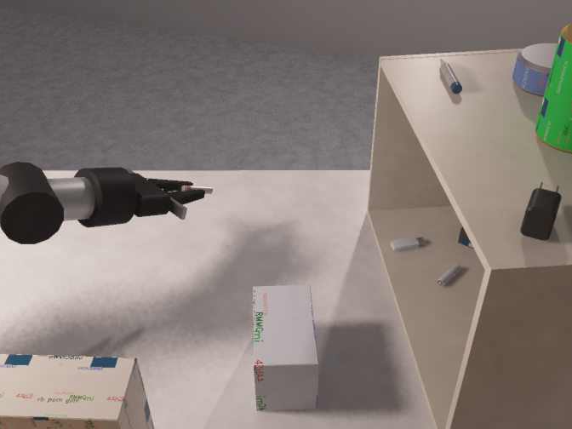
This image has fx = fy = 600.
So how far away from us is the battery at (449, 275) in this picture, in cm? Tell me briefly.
80.9 centimeters from the camera.

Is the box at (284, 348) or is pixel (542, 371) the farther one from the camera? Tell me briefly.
The box at (284, 348) is deeper.

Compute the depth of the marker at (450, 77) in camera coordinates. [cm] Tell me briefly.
Estimated at 71.8 centimeters.

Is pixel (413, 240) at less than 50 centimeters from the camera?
no

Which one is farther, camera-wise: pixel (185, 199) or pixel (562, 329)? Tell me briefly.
Pixel (185, 199) is further away.

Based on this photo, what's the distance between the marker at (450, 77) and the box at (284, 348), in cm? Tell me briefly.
Straight line: 37.1 centimeters.

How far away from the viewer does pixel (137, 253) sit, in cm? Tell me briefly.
Roughly 88.1 centimeters.

